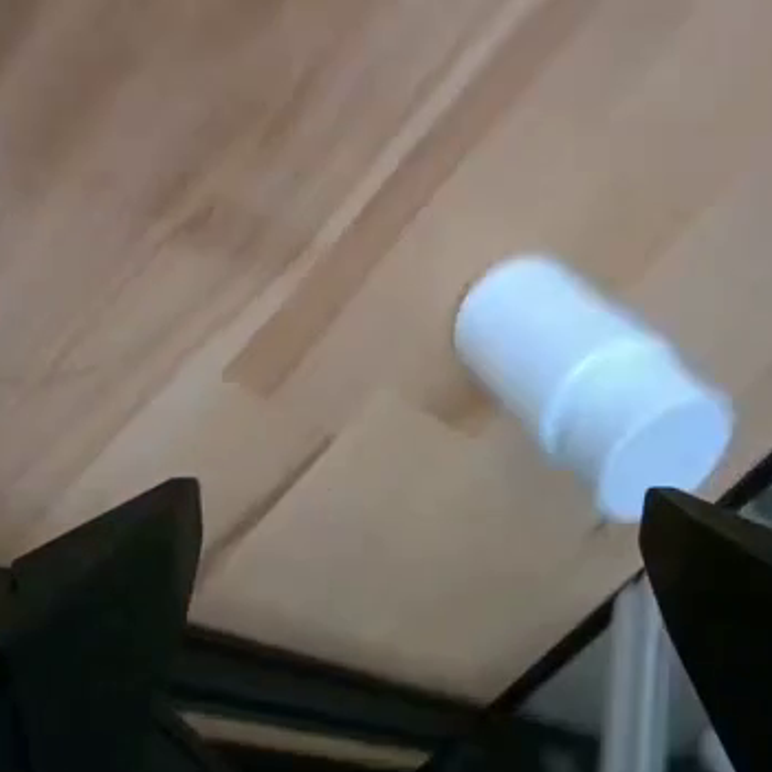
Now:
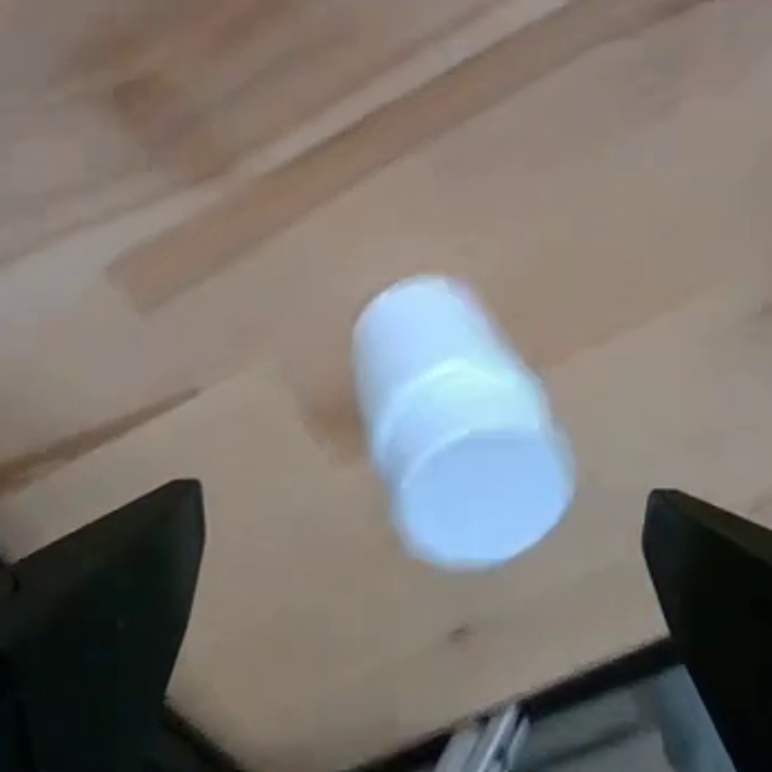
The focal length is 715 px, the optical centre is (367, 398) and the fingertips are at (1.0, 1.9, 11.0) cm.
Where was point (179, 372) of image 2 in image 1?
[312, 430]
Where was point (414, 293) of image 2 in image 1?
[502, 282]
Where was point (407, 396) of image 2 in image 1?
[566, 397]
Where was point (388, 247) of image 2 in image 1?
[461, 252]
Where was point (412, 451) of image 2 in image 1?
[599, 450]
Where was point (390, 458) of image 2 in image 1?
[566, 452]
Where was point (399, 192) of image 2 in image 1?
[458, 202]
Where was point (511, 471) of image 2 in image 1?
[686, 431]
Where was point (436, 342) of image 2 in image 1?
[560, 330]
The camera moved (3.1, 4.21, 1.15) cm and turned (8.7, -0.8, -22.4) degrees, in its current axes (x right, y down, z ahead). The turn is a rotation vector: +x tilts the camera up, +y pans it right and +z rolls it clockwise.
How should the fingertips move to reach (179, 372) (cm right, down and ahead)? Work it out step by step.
Same point in image 1: (312, 430)
Lens distortion: small
Without the rotation = (312, 430) rotated by (-8.7, 0.8, 22.4) degrees = (292, 515)
Disparity in y = 515 - 372 = 143 px
Pixels from centre = 515 - 398 = 117 px
Depth = (focal length * move down - pixels from centre * move ahead) / disparity = (715 * 4.21 - 117 * 1.15) / 143 = (3010.15 - 134.55) / 143 = 2875.6 / 143 = 20.1 cm
Right of the camera = (x - centre x) * depth / focal length = (179 - 367) * 20.1 / 715 = -5.3 cm
Down from the camera = (y - centre y) * depth / focal length = (372 - 398) * 20.1 / 715 = -0.7 cm
From the fingertips = (right, down, depth) - fingertips = (-5.3, -0.7, 20.1) - (1.0, 1.9, 11.0) = (-6.3, -2.6, 9.1) cm
Would closing now pinch that exact spot? no
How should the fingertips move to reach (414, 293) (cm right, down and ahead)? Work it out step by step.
Same point in image 1: (502, 282)
Lens distortion: small
Without the rotation = (502, 282) rotated by (-8.7, 0.8, 22.4) degrees = (524, 450)
Disparity in y = 450 - 293 = 157 px
Pixels from centre = 450 - 398 = 52 px
Depth = (focal length * move down - pixels from centre * move ahead) / disparity = (715 * 4.21 - 52 * 1.15) / 157 = (3010.15 - 59.8) / 157 = 2950.35 / 157 = 18.8 cm
Right of the camera = (x - centre x) * depth / focal length = (414 - 367) * 18.8 / 715 = 1.2 cm
Down from the camera = (y - centre y) * depth / focal length = (293 - 398) * 18.8 / 715 = -2.8 cm
From the fingertips = (right, down, depth) - fingertips = (1.2, -2.8, 18.8) - (1.0, 1.9, 11.0) = (0.2, -4.7, 7.8) cm
Would closing now pinch that exact spot? no
